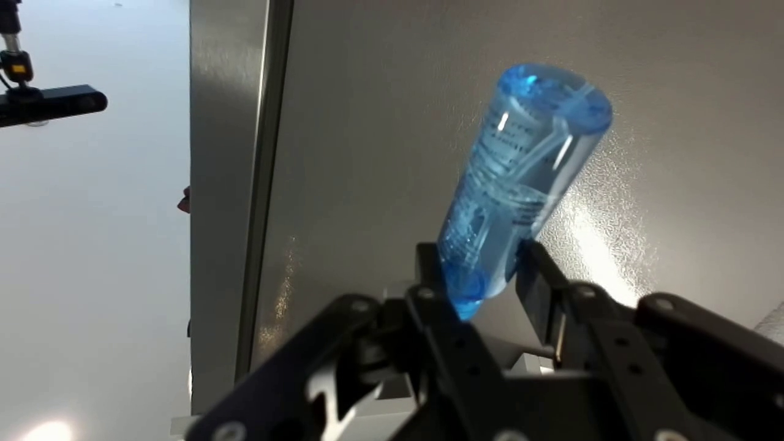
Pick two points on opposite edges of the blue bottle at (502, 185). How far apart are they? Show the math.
Physical span: about 3.2 cm
Edge pixels: (466, 162), (550, 216)
Span in the image = sqrt((550 - 466)^2 + (216 - 162)^2) = 100 px
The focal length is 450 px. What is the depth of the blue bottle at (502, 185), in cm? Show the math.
Depth = focal length * physical span / span in the image = 450 * 3.2 / 100 = 14.4 cm
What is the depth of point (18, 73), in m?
0.513
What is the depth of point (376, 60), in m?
0.391
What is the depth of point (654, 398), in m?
0.078
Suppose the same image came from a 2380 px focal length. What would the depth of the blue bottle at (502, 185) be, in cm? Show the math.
Depth = focal length * physical span / span in the image = 2380 * 3.2 / 100 = 76.2 cm
